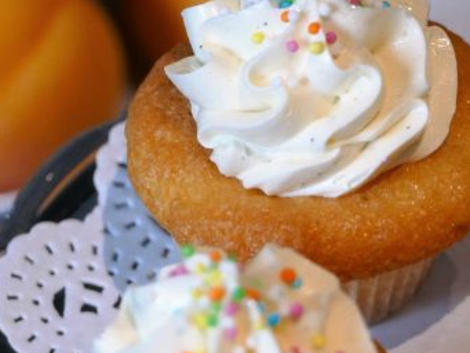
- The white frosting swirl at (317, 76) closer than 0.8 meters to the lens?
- yes
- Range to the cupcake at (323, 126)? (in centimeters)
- 33.7 centimeters
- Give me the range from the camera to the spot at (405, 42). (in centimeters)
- 34.5 centimeters
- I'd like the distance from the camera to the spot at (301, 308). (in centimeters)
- 30.5 centimeters
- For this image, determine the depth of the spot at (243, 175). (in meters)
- 0.338 meters
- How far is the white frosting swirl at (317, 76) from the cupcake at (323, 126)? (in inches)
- 0.3 inches
